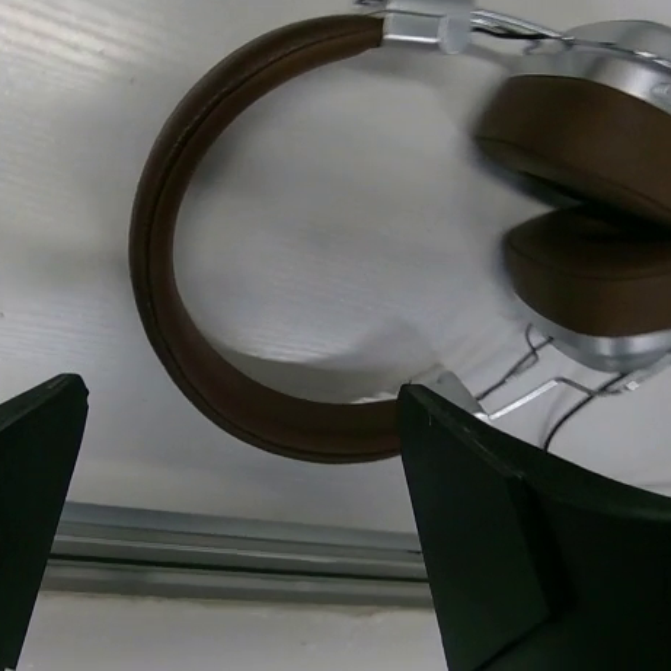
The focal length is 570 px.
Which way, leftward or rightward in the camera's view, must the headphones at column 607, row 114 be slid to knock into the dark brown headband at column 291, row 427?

Leftward.

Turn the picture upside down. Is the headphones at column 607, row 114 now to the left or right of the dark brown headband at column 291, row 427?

Left.

